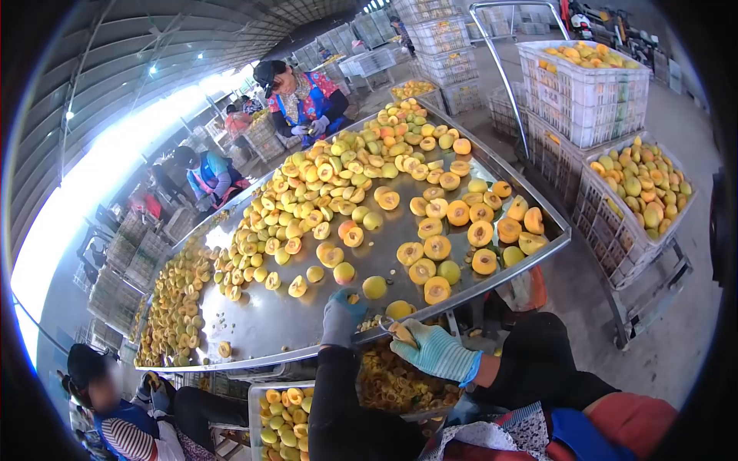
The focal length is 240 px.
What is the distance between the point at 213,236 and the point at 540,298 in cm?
173.8

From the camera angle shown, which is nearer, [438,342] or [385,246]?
[438,342]

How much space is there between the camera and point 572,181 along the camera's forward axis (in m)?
0.596

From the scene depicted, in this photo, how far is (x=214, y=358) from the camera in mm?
626

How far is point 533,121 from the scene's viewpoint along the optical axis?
27.21 inches

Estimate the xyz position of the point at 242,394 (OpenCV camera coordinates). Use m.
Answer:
(-0.624, 0.831, 0.825)

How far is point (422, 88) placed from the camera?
1.664 m

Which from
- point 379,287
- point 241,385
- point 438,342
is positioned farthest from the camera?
point 241,385

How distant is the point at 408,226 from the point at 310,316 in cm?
36.6

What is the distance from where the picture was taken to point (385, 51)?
8.556 feet

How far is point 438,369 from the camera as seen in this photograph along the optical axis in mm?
291

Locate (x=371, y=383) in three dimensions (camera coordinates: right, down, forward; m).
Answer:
(0.011, 0.480, 0.610)

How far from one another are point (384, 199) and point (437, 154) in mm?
307

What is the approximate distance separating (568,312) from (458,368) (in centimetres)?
70.1

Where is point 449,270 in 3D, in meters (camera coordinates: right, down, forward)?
(0.176, 0.094, 0.488)

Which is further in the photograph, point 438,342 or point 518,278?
point 518,278

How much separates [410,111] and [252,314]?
1.096m

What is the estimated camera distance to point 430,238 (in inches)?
21.42

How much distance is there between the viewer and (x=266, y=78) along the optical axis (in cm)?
102.2

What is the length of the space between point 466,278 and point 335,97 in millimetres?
1354

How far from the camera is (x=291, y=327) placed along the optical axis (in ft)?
1.956

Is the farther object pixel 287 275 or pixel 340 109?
pixel 340 109

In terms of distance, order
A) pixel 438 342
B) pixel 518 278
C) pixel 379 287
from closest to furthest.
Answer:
pixel 438 342 → pixel 379 287 → pixel 518 278
